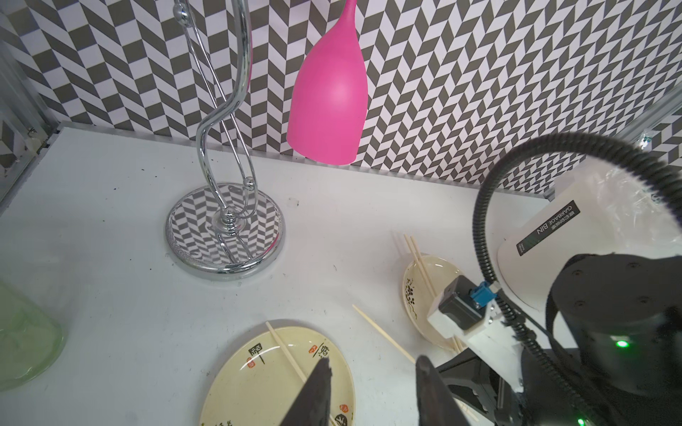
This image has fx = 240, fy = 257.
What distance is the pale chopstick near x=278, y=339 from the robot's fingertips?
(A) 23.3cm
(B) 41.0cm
(A) 23.3cm
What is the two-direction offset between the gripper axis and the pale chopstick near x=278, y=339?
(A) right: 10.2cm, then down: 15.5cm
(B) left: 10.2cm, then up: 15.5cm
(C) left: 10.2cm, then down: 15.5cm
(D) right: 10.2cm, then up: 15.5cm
(C) left: 10.2cm, then down: 15.5cm
